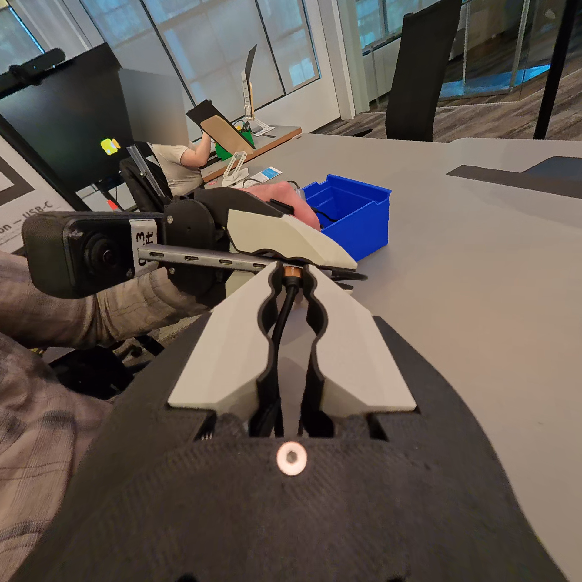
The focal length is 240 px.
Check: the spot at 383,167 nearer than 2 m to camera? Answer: Yes.
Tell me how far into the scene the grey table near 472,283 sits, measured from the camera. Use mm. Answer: Roughly 335 mm.
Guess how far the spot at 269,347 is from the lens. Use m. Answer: Approximately 0.080 m.
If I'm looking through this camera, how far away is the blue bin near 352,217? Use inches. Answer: The depth is 15.3 in.
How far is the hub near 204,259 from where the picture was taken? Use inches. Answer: I'd estimate 6.2 in.
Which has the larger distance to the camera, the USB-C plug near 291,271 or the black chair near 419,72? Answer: The black chair is further away.
